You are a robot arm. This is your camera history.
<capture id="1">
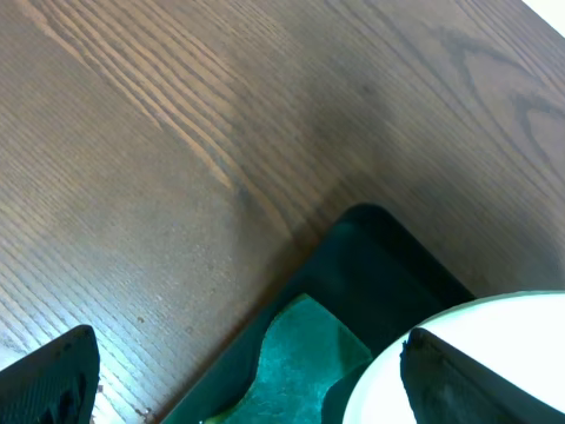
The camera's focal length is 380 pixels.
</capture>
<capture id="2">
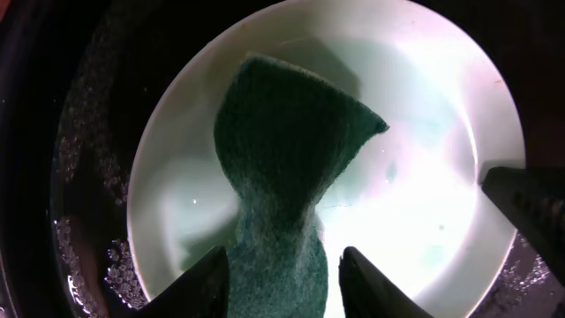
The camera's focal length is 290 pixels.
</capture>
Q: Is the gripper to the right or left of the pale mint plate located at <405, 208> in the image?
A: left
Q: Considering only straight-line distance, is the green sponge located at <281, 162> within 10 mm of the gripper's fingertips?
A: no
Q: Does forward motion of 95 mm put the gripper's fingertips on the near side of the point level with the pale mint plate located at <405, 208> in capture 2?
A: no
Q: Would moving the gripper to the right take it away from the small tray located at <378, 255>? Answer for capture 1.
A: no
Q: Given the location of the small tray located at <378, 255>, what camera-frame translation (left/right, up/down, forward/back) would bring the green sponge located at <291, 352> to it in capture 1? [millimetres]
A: right 75, up 62, forward 47
